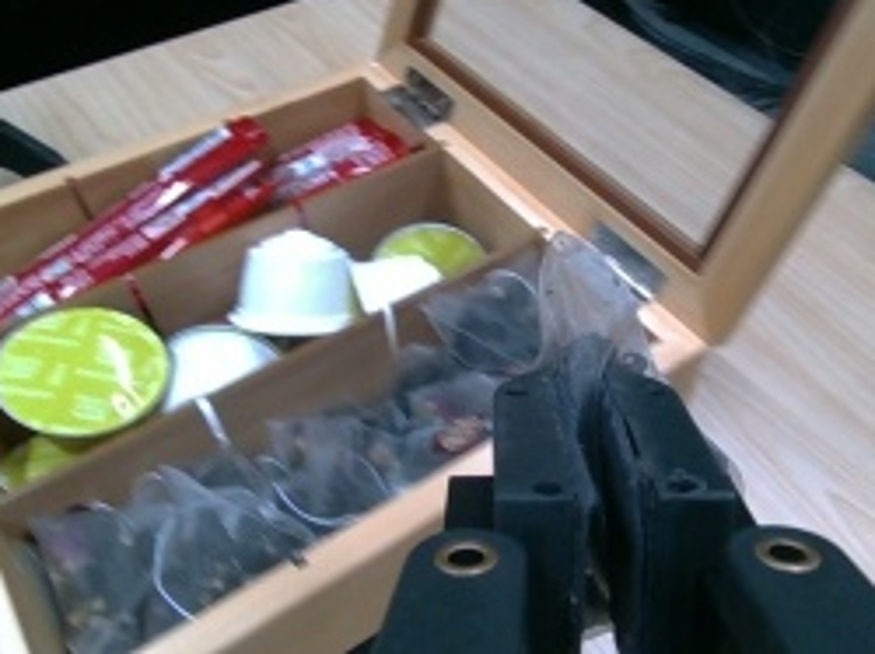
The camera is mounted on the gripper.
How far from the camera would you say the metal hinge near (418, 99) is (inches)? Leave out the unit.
13.7
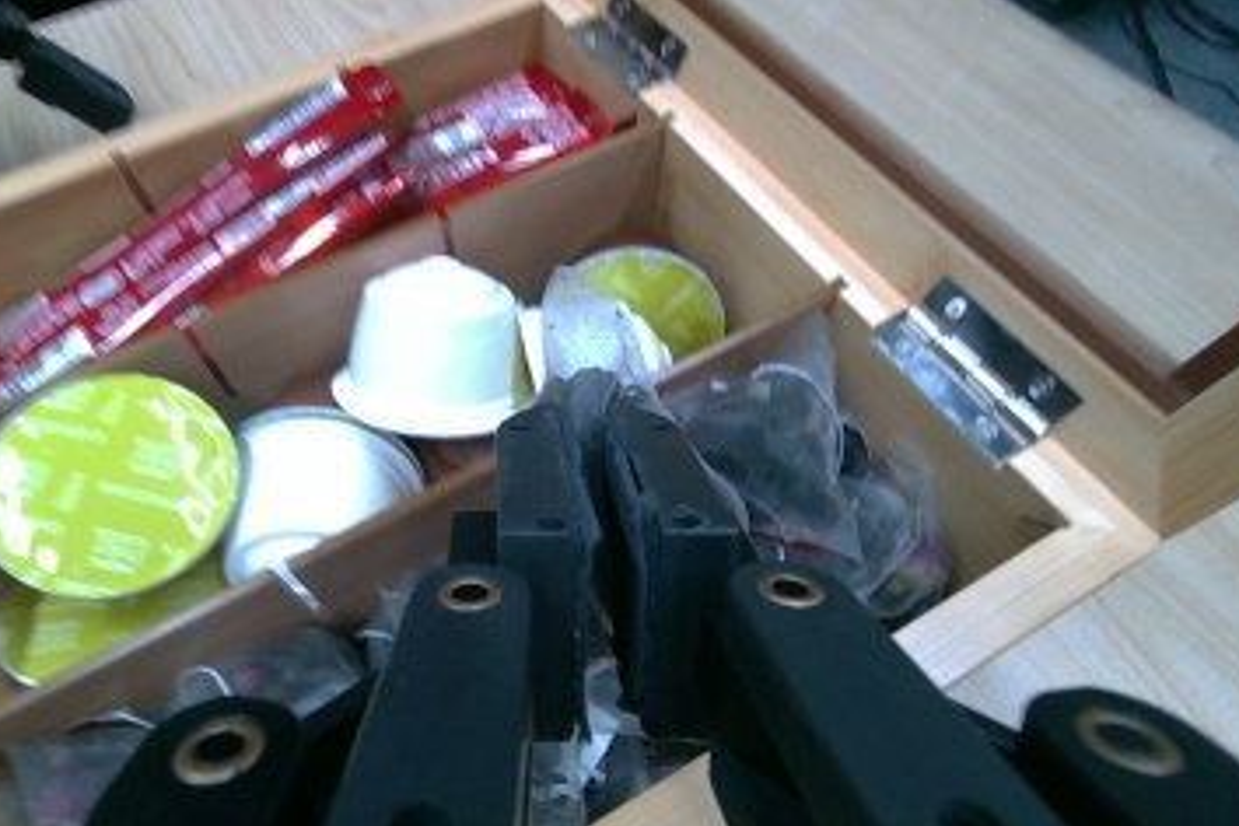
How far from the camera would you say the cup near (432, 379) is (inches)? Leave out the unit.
7.0
